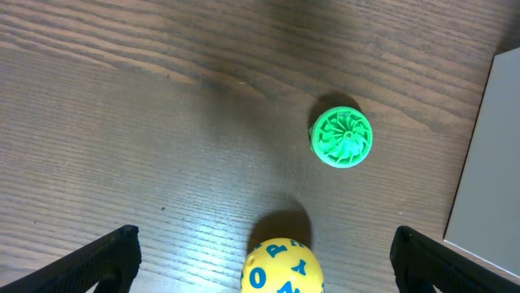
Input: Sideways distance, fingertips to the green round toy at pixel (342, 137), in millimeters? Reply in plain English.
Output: The left/right gap between the gripper fingers and the green round toy at pixel (342, 137) measures 67mm right.
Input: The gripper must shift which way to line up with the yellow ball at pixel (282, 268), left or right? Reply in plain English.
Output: In this image, the yellow ball at pixel (282, 268) sits on the gripper's right.
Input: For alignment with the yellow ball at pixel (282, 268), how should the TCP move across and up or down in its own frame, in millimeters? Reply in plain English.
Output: Aligning the claw with the yellow ball at pixel (282, 268) in the gripper's own frame takes 15mm right and 89mm down.
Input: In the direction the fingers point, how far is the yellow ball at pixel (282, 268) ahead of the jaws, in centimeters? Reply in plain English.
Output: In the gripper's forward direction, the gap from the tips to the yellow ball at pixel (282, 268) measures 6.0cm.
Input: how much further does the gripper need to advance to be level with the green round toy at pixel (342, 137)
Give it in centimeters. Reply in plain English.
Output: Only counting the approach direction, the green round toy at pixel (342, 137) is forward of the fingertip plane by 13.1cm.
